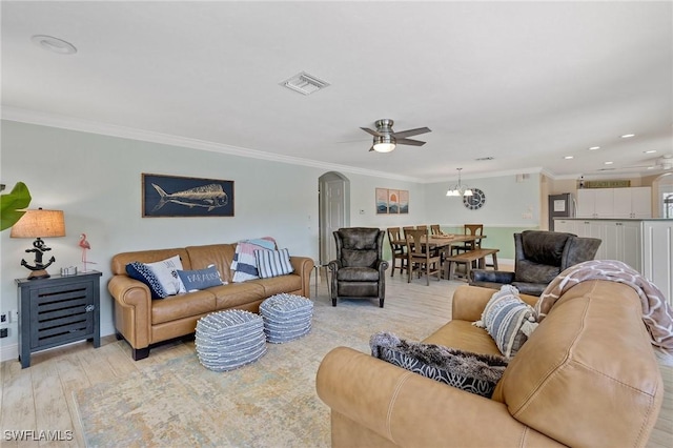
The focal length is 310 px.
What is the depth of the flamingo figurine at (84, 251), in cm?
313.9
